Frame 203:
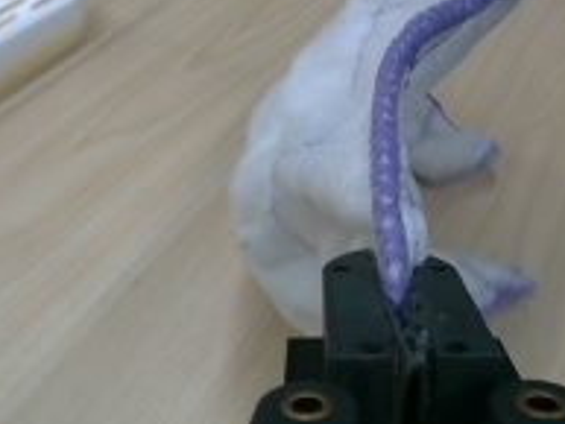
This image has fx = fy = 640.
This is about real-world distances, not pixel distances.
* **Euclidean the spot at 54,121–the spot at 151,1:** 0.123 m
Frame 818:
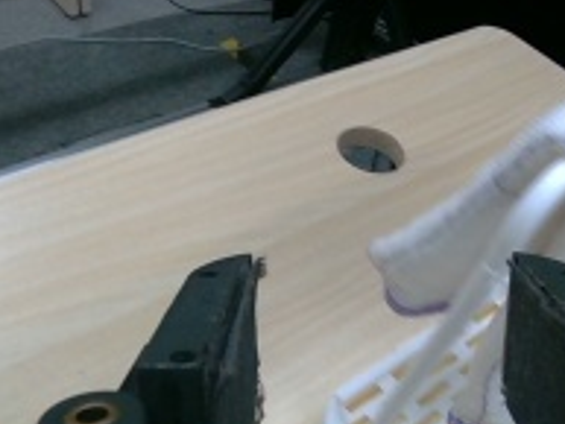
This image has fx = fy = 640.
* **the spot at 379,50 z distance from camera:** 1.552 m
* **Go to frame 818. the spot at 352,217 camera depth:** 0.395 m
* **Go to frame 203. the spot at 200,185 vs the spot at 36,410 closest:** the spot at 36,410
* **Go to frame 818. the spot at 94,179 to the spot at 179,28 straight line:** 1.327 m
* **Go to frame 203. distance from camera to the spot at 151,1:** 0.407 m
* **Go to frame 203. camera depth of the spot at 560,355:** 0.261 m
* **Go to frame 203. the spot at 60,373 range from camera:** 0.233 m
